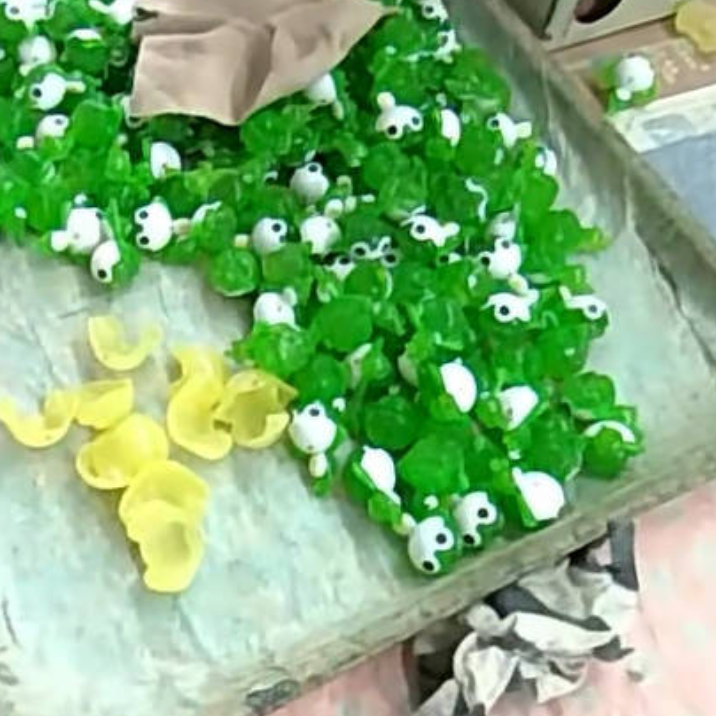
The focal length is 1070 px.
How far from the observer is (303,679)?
0.27m

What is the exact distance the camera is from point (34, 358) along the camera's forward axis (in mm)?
326

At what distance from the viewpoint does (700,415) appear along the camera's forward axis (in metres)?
0.34

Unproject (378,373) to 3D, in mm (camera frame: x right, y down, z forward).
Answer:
(6, 4, 318)

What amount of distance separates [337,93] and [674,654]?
201 mm

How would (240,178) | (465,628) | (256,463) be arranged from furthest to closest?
(240,178)
(256,463)
(465,628)

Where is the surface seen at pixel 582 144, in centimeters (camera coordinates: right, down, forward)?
(7.9, -7.6, 38.4)

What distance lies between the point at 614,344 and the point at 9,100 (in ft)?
0.73

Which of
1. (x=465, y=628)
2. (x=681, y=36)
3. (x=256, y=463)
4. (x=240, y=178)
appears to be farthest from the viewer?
(x=681, y=36)

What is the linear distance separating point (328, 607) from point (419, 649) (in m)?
0.03

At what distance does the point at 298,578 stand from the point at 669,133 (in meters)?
0.23

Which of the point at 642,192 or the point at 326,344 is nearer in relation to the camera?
the point at 326,344

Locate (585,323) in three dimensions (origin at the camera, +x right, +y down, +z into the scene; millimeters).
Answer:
(71, -11, 341)

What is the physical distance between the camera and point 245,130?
35.4 centimetres

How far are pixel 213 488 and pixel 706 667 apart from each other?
144mm

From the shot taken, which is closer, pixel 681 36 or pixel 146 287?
pixel 146 287

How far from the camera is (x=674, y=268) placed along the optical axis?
365 millimetres

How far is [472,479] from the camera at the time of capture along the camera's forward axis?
30.9 cm

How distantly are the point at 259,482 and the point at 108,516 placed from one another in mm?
44

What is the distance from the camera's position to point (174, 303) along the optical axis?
34.2 cm

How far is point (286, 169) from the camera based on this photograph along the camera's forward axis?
1.190 ft

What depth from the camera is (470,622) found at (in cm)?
28.7

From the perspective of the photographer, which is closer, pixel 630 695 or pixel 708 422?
pixel 630 695
